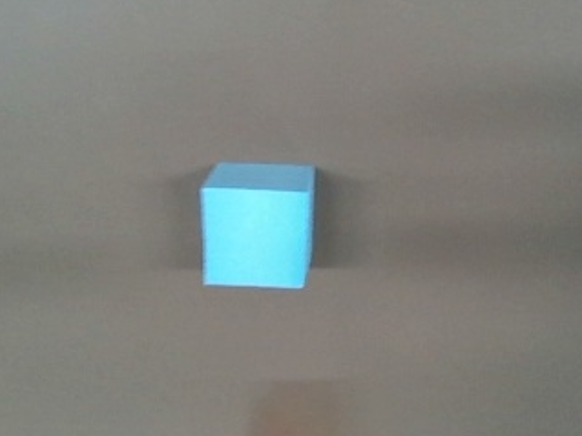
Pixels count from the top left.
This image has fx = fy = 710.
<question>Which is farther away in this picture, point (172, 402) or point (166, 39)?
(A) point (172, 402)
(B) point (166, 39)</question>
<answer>(A)</answer>
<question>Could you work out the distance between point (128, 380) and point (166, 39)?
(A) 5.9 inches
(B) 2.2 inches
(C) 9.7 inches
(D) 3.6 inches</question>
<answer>(C)</answer>
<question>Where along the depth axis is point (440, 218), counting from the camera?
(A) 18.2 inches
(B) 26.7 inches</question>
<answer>(A)</answer>
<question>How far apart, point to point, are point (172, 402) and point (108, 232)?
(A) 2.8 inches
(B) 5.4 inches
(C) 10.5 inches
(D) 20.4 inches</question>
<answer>(B)</answer>
